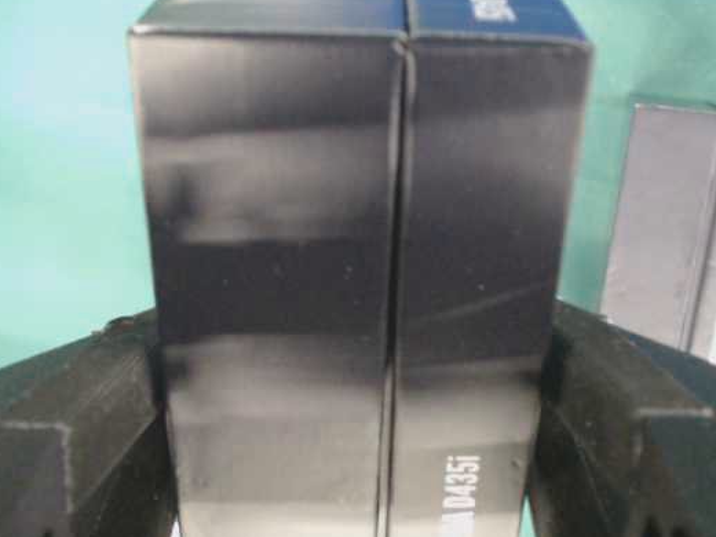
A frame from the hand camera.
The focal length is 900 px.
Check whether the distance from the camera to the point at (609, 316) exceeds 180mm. yes
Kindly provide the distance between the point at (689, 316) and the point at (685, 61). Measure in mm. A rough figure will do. About 127mm.
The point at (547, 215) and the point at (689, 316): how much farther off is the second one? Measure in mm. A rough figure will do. The point at (689, 316) sits 214mm further back.
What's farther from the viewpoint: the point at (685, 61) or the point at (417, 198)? Looks like the point at (685, 61).
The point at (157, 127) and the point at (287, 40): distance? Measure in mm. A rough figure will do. My estimate is 17mm.
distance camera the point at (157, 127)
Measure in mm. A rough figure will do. Maybe 99mm.
